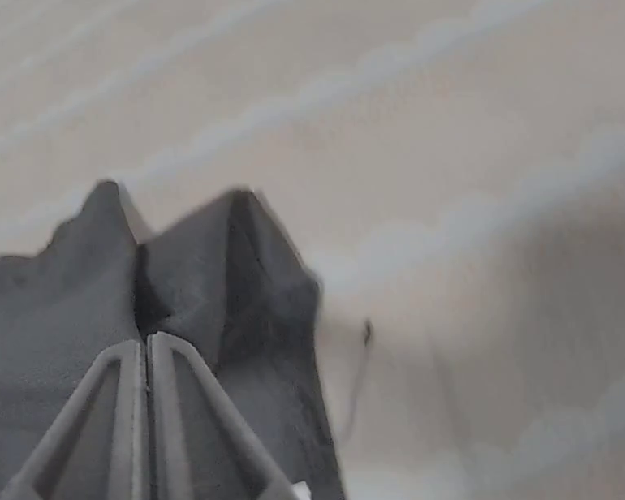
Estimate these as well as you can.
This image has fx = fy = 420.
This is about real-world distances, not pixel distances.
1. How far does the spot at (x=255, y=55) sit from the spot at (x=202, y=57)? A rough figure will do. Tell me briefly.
Somewhere around 33 mm.
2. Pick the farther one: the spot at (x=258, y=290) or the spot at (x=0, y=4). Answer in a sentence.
The spot at (x=0, y=4) is the farther one.
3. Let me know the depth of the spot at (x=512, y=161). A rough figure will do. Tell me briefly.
159 mm from the camera.
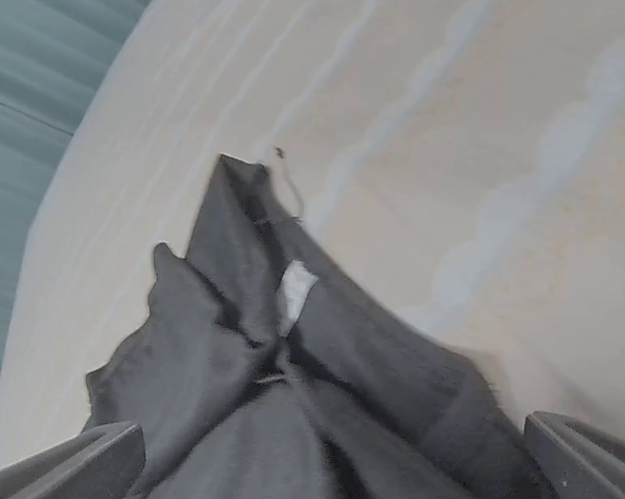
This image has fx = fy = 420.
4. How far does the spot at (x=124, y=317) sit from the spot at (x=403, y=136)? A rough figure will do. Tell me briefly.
Somewhere around 283 mm.
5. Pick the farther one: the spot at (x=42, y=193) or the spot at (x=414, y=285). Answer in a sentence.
The spot at (x=42, y=193) is the farther one.
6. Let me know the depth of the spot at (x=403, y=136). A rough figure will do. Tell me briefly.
167 mm from the camera.
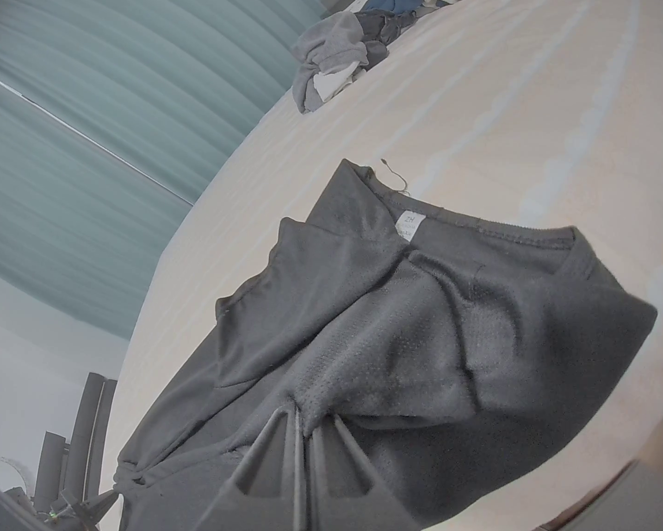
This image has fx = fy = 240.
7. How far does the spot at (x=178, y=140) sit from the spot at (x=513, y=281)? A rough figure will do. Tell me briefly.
Somewhere around 1751 mm.
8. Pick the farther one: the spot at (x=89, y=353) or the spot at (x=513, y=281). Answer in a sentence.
The spot at (x=89, y=353) is the farther one.
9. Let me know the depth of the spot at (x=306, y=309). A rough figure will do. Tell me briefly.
152 mm from the camera.
